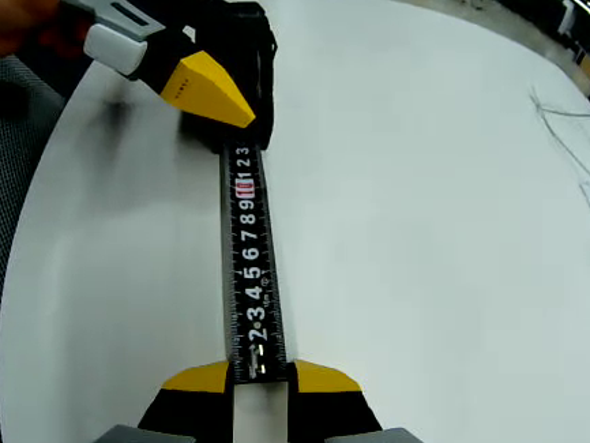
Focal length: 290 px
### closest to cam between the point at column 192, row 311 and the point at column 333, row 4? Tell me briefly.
I'd say the point at column 192, row 311.

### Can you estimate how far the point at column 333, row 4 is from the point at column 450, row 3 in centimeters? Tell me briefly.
405.6 cm

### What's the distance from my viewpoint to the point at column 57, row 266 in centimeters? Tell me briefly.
Roughly 13.5 cm from the viewpoint.

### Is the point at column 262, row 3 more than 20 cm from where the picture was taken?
yep

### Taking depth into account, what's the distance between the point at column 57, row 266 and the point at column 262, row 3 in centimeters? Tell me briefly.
Roughly 42.4 cm in a straight line.

